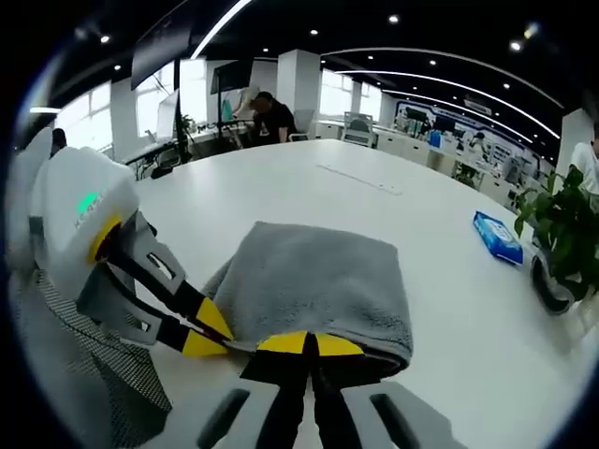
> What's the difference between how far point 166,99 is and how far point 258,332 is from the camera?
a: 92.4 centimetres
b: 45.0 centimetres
b
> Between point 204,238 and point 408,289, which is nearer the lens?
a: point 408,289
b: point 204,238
a
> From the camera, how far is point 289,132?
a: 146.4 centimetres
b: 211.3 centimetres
b
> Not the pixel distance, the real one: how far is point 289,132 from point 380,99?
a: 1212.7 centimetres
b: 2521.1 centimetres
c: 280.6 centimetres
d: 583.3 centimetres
d
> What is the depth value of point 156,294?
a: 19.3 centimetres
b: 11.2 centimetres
b
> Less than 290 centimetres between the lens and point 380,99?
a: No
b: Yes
a
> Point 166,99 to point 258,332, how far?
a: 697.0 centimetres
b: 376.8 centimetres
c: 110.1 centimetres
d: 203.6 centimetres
c
